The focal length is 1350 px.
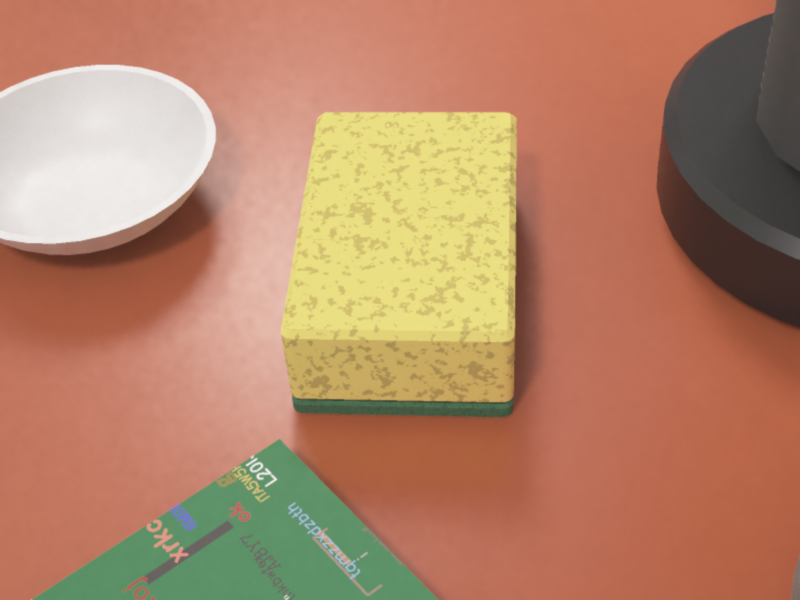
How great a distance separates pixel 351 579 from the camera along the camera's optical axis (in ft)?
1.145

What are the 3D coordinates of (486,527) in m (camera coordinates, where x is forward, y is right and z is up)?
(0.372, 0.024, -0.063)

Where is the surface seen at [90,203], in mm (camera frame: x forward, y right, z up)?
(469, -108, 34)

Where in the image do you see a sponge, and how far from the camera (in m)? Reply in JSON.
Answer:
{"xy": [405, 267], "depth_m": 0.394}

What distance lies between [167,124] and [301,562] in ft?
0.635

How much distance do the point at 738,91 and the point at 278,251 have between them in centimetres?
16.1

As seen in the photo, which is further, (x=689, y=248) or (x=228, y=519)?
(x=689, y=248)

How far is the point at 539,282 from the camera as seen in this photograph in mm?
437

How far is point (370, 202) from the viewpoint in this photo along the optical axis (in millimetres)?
414

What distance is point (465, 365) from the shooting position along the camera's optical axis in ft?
1.254

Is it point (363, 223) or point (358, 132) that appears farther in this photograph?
point (358, 132)

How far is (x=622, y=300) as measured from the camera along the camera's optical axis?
0.430 m

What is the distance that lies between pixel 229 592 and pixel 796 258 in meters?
0.188

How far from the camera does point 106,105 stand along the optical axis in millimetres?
491

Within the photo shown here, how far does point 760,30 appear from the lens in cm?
46.8

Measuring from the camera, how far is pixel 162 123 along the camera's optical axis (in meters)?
0.485

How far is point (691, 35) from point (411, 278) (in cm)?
20.0
